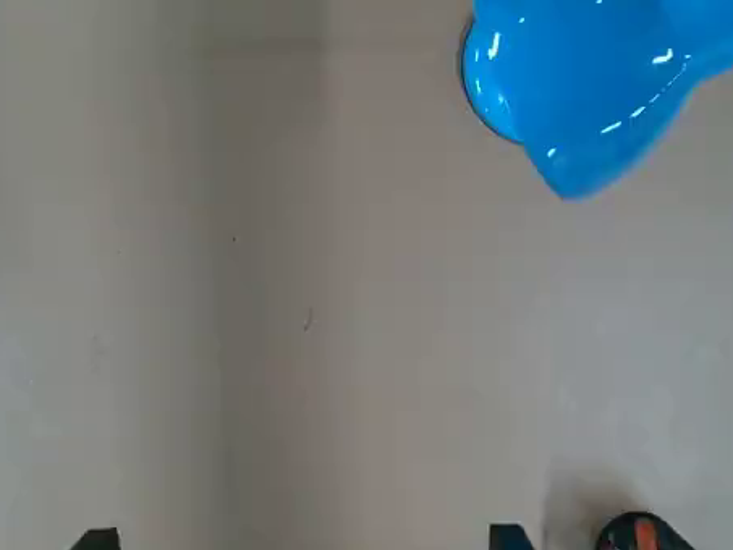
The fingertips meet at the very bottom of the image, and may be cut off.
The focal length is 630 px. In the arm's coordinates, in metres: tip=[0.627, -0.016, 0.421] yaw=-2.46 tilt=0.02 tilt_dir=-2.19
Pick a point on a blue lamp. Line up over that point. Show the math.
Blue lamp: at (589, 47)
Going straight down, the gripper lands at: (328, 320)
Offset right in the image ~ 0.103 m
Offset up in the image ~ 0.142 m
Image right, in the arm's axes = (cos(yaw), sin(yaw)) = (cos(-2.46), sin(-2.46)) = (-0.777, -0.630)
Image up, in the arm's axes = (-sin(yaw), cos(yaw)) = (0.630, -0.777)
Move = offset right * image right + offset up * image up = 0.103 * (-0.777, -0.630) + 0.142 * (0.630, -0.777) = (0.009, -0.175) m
Target = tip + move = (0.627, -0.016) + (0.009, -0.175) = (0.636, -0.191) m
Distance to move = sqrt(0.009**2 + (-0.175)**2) = 0.175 m
Lined up already (within 0.02 m)? 0.175 >= 0.02, so no
